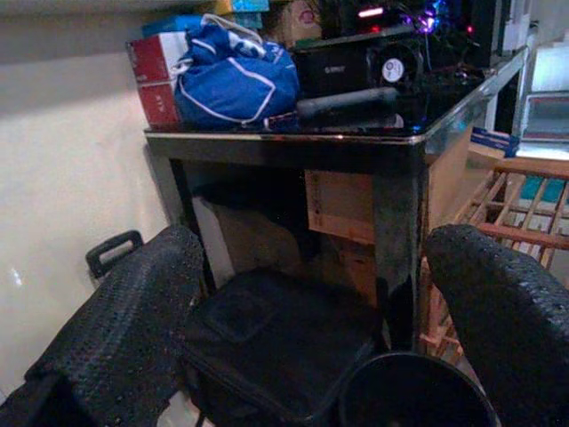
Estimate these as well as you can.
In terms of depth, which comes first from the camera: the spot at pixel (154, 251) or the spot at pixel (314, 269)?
spot at pixel (154, 251)
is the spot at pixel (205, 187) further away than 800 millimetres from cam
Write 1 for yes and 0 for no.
1
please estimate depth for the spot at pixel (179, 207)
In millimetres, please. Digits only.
973
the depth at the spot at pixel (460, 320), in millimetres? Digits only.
87
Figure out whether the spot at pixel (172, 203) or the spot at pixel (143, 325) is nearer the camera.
spot at pixel (143, 325)
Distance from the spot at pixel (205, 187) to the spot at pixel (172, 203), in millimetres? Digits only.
113
